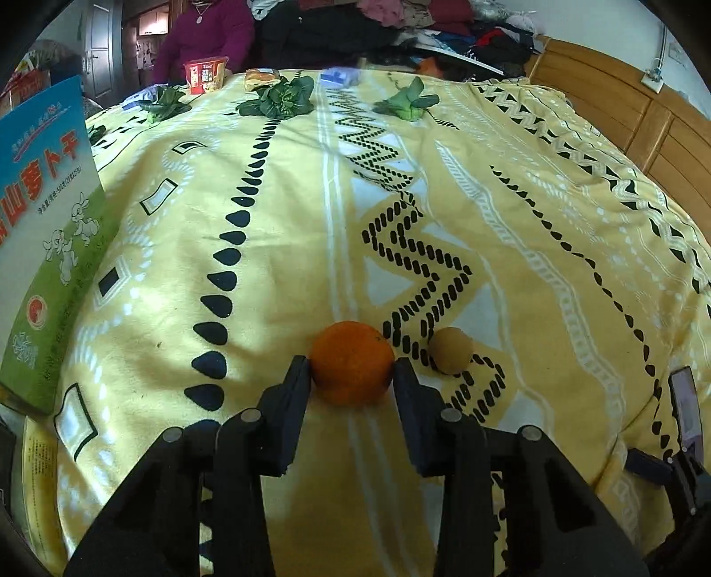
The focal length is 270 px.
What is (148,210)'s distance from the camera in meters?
0.18

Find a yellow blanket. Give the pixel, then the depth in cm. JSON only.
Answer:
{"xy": [276, 248], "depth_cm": 17.2}

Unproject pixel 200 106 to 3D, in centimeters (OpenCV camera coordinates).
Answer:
(-32.6, -39.8, 40.2)

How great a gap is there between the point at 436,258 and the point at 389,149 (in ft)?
0.68

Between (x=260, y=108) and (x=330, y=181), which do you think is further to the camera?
(x=260, y=108)

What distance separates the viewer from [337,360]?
11.0cm

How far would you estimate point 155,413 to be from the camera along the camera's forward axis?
0.298ft

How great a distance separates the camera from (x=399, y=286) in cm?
17.0

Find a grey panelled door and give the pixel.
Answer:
(100, 45)

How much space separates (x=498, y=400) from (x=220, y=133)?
15.87 inches

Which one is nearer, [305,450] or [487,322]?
[305,450]

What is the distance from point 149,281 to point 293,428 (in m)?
0.13

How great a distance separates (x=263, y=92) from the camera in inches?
13.27

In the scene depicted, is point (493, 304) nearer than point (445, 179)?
Yes

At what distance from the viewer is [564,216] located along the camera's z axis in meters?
0.27

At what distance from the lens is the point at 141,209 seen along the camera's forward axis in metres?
0.18

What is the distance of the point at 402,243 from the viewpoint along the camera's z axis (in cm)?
18.6

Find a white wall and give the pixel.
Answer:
(613, 26)

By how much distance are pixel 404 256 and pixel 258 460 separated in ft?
0.50

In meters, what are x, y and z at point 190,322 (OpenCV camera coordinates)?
(-0.084, 0.014, 0.121)

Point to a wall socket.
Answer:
(651, 77)
